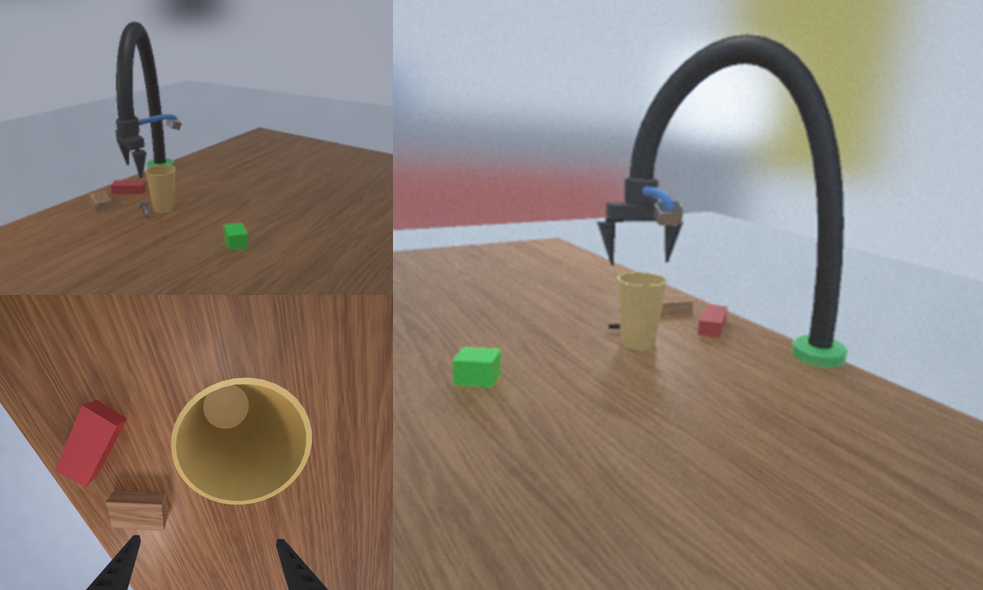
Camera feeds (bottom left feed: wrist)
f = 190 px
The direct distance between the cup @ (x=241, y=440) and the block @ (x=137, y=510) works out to 0.16 m.
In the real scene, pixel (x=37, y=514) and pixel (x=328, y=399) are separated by 1.82 m, point to point.
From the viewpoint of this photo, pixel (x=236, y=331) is 0.18 m away.
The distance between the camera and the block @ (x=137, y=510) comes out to 0.25 m.
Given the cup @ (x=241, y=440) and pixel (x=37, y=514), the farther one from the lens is pixel (x=37, y=514).
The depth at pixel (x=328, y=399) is 0.20 m.
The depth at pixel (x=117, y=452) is 0.24 m.
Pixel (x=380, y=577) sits 0.30 m from the camera.
